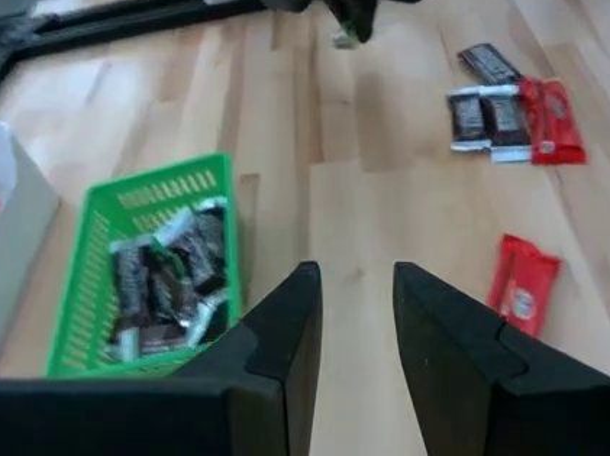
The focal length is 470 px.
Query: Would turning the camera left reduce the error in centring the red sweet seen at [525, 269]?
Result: no
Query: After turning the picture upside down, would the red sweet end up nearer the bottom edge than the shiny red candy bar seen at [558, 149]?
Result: no
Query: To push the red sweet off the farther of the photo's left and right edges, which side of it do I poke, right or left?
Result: right
